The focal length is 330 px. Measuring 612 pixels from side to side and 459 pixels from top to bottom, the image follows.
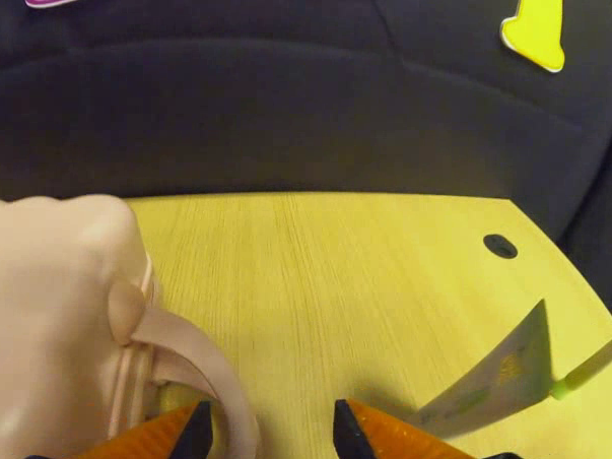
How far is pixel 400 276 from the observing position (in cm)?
34.9

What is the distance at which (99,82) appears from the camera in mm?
255

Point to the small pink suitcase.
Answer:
(0, 344)

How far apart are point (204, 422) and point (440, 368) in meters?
0.220

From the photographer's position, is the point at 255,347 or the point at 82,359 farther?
the point at 255,347

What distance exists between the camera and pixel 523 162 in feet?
1.469

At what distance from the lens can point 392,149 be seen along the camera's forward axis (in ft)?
1.337

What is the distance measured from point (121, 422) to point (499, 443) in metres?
0.286

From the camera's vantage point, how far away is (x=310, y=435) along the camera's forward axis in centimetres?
19.3

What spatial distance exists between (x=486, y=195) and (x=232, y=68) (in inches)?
18.34

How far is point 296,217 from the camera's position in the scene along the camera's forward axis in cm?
42.6

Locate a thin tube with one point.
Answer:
[599, 362]

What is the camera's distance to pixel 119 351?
144 millimetres

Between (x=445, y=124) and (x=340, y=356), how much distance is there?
0.344 metres

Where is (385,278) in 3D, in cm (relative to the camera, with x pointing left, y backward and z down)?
(-8.7, -34.4, 6.0)

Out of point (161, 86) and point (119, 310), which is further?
point (161, 86)

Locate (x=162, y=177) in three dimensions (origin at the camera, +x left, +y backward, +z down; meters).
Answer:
(0.181, -0.384, -0.080)

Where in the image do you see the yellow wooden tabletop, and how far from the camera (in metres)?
[325, 293], 0.319 metres

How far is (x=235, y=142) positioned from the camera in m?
0.364
